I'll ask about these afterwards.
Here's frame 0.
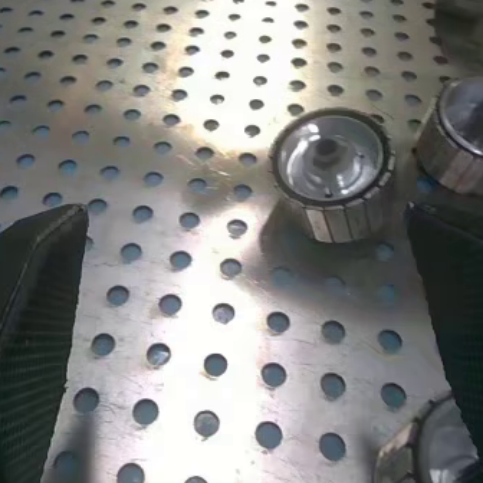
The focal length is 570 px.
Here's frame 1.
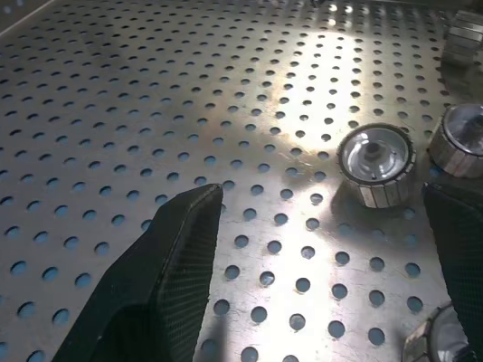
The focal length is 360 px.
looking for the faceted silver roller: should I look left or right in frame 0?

right

